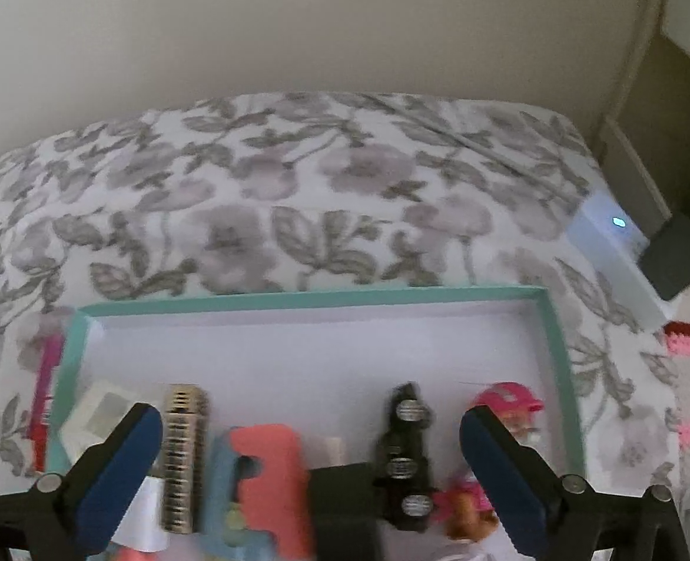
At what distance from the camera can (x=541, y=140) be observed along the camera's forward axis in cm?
31.6

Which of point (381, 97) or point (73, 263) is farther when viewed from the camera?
point (381, 97)

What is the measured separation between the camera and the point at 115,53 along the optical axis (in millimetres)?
313

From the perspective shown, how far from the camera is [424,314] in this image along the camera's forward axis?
0.691 feet

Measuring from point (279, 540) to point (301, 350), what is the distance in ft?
0.346

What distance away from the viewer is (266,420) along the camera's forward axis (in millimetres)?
183

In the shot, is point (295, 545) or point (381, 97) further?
point (381, 97)

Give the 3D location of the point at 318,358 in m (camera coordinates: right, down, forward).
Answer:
(-0.014, 0.044, 0.201)

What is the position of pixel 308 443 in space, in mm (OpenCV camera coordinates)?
(-18, 86, 177)

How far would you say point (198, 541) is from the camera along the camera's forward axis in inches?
5.22

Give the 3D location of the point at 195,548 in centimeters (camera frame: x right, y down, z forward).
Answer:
(-7.7, 14.3, 14.3)

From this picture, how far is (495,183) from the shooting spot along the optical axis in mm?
278

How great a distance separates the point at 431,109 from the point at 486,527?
1.144ft

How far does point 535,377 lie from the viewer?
194mm

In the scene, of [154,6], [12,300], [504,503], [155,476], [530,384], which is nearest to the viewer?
[504,503]

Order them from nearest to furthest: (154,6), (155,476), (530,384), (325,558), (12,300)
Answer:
1. (325,558)
2. (155,476)
3. (530,384)
4. (12,300)
5. (154,6)

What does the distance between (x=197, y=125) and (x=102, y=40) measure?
0.655ft

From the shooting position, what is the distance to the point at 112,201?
0.274 meters

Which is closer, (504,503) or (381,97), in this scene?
(504,503)

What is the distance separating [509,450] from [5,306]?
0.375 meters

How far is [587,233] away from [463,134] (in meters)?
0.146

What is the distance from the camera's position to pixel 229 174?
0.283m

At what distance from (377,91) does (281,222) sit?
0.248m
